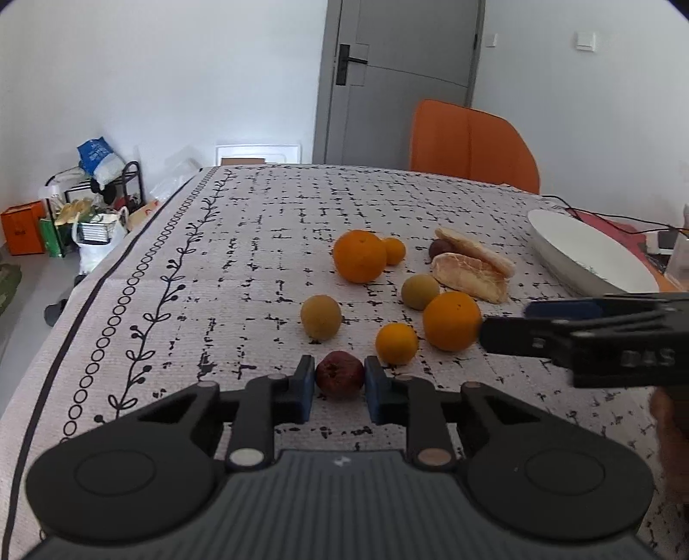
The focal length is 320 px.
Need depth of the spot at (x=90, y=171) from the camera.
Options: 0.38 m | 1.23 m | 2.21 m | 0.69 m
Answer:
1.23 m
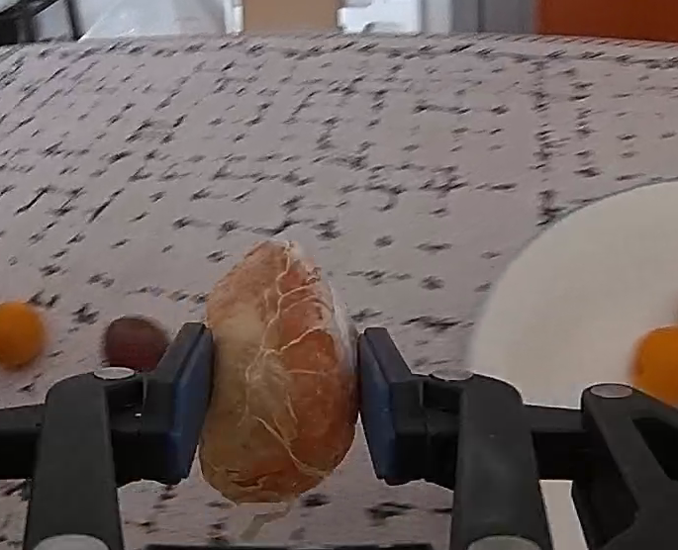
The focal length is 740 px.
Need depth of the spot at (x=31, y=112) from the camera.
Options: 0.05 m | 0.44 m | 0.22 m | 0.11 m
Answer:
0.44 m
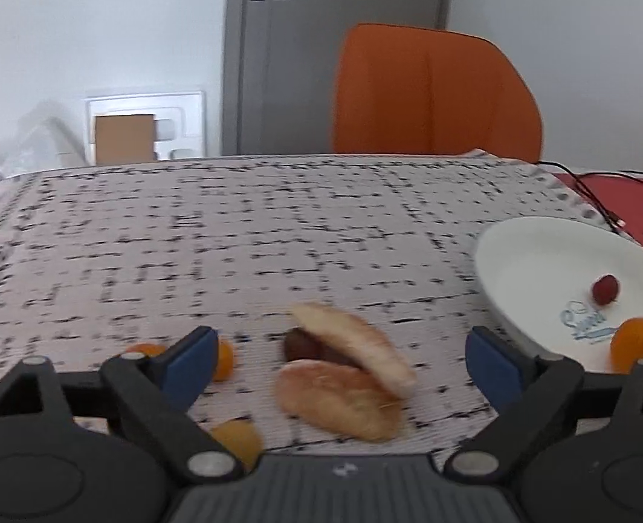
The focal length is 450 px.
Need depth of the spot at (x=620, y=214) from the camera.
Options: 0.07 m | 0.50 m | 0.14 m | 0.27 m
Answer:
0.50 m
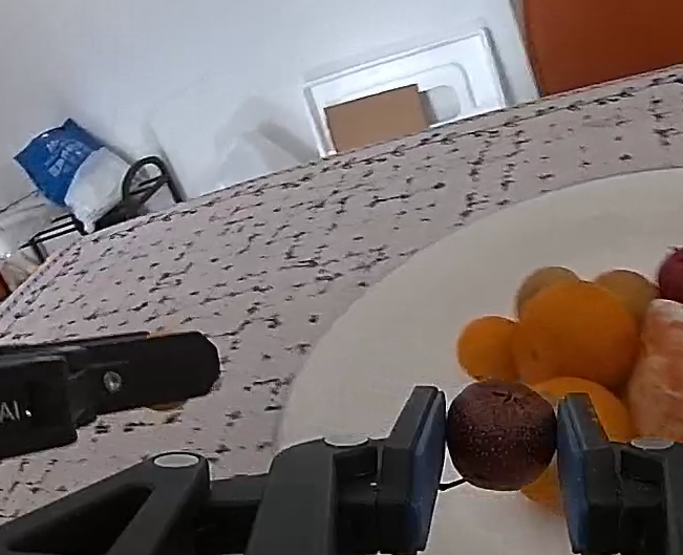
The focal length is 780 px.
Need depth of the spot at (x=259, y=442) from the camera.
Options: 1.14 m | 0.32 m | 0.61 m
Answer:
0.32 m
